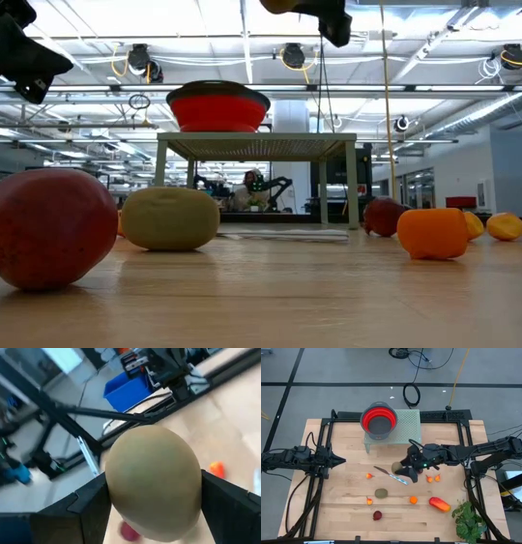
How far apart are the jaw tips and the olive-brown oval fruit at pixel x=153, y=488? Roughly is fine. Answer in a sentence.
It's 3 cm.
